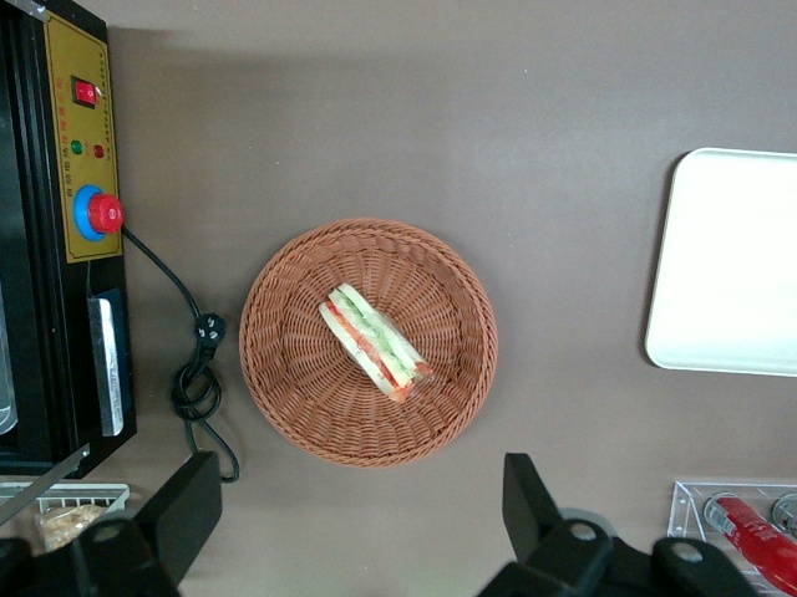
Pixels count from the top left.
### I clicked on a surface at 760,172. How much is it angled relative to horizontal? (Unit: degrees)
0 deg

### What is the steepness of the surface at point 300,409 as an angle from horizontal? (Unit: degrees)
54 deg

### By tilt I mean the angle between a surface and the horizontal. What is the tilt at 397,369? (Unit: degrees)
42 deg

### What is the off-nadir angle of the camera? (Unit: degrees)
11 deg

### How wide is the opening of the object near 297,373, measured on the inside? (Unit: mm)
274 mm

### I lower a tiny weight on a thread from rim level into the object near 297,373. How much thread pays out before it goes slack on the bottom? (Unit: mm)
45 mm

